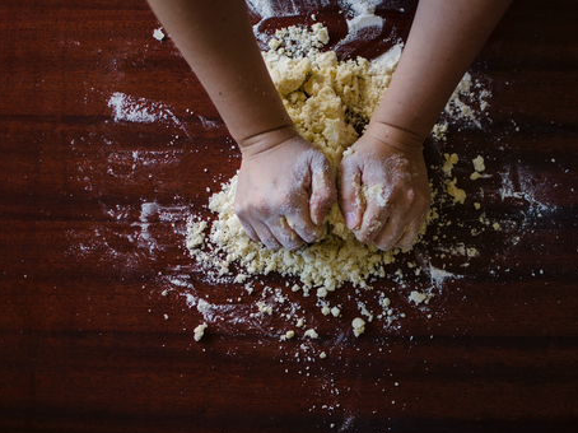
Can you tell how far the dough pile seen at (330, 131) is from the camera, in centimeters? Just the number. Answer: 43.6
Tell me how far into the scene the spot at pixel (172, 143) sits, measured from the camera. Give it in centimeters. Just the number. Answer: 47.0
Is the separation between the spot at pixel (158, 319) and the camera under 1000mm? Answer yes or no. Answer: yes
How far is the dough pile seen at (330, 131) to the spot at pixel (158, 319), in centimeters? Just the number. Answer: 23.5
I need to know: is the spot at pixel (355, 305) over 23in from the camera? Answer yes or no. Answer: no
